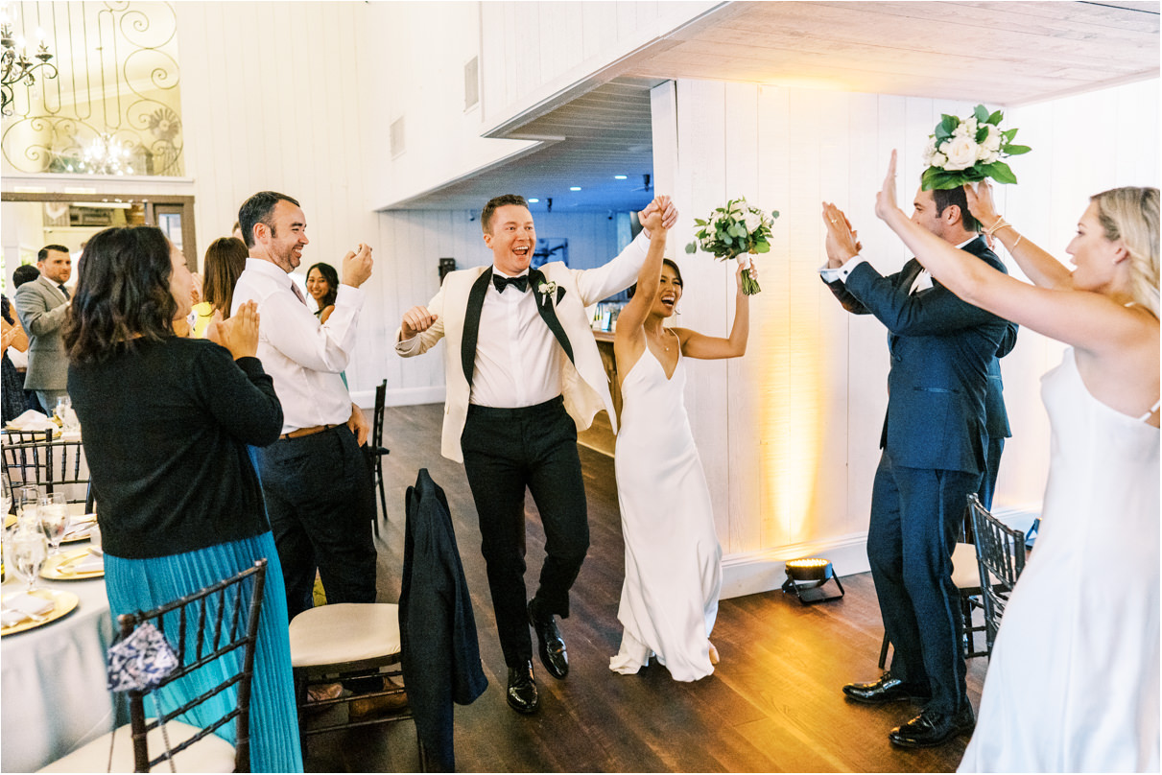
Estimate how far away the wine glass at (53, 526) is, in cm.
241.2
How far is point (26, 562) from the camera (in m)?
2.22
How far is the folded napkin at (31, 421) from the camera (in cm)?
509.0
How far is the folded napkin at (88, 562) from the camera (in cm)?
248.6
